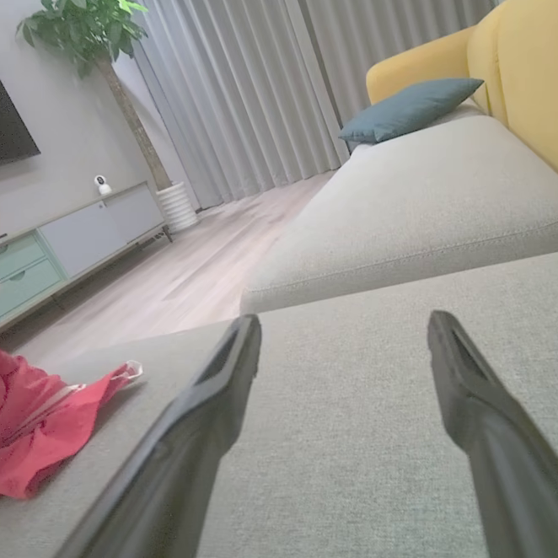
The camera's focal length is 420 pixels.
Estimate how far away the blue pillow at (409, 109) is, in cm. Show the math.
Actual span ≈ 53.0 cm
Endpoints: (349, 141), (471, 78)
Apparent span = sqrt((471 - 349)^2 + (141 - 78)^2) = 137 px
Depth = focal length * actual span / apparent span = 420 * 53.0 / 137 = 162.5 cm
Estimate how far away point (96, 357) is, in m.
0.54
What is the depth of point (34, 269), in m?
2.19
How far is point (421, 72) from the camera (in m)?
2.54
